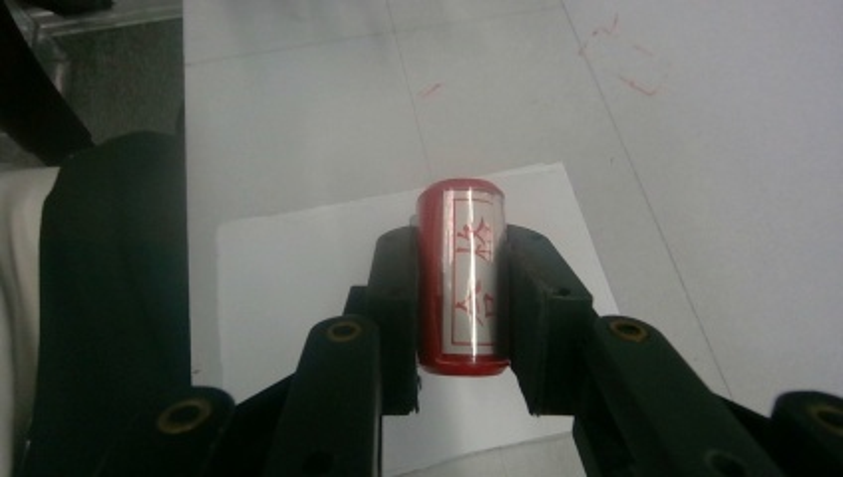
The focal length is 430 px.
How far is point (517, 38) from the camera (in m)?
0.221
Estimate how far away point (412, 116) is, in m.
0.203
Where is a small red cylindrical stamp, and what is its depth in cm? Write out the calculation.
Location: (462, 277)
Endpoints: (461, 179), (464, 374)
Apparent size = √((464 - 461)² + (374 - 179)²) = 195 px
Real size ≈ 4.3 cm
Distance from the camera = focal length · real size / apparent size = 430 · 4.3 / 195 = 9.5 cm
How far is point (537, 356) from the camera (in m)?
0.076
